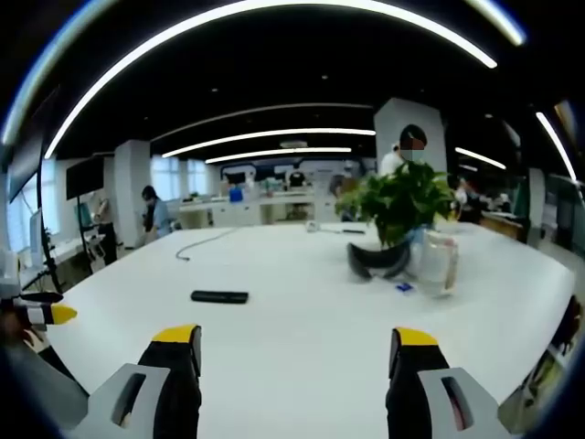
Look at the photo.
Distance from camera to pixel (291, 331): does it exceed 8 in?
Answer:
yes
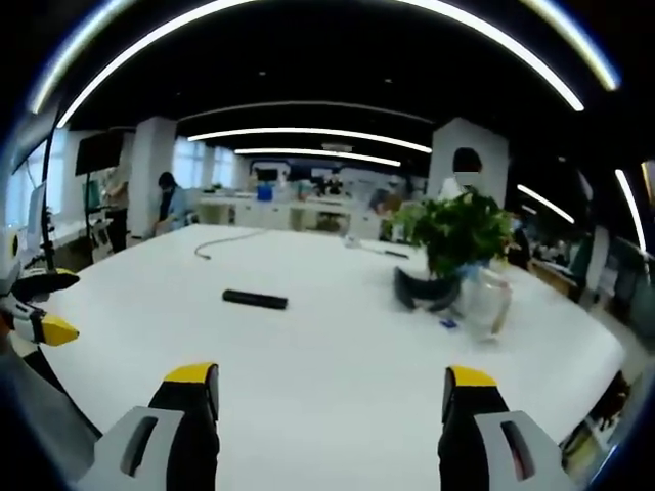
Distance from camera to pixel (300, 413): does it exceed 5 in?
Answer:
yes
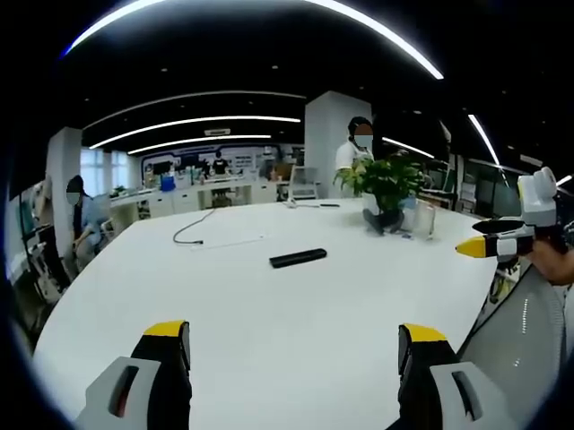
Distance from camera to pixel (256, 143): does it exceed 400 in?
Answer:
no
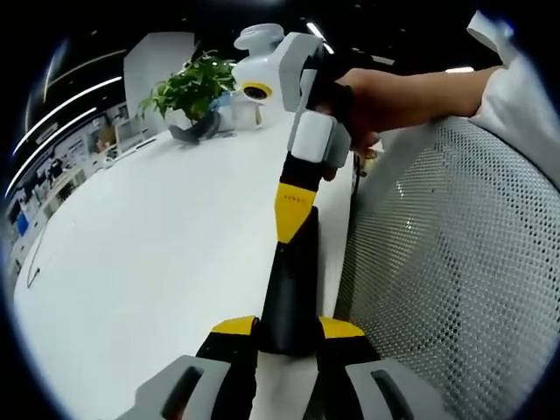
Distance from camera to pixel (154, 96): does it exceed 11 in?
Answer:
yes
